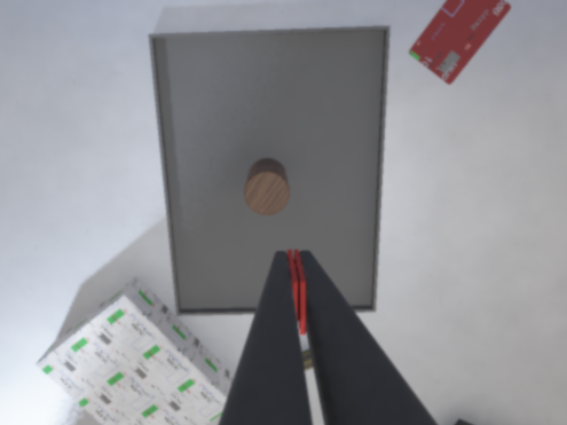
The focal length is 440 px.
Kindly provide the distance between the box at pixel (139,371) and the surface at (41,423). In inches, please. 7.6 in.
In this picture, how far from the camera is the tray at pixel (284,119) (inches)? 17.2 in.
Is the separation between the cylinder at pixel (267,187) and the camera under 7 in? No.
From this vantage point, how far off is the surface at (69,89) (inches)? 16.7 in.
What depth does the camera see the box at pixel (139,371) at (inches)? 18.4 in.
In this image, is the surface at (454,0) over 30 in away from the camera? No.
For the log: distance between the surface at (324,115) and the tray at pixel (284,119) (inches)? 1.6 in.
